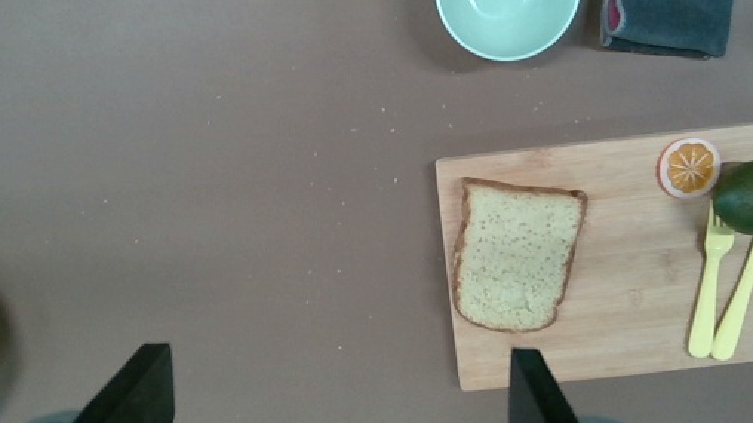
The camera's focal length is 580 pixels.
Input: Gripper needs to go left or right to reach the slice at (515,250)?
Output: Right.
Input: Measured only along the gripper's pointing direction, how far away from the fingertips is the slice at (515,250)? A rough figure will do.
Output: 0.37 m.
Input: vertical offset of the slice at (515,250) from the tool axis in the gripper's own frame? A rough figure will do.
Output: 0.08 m down.
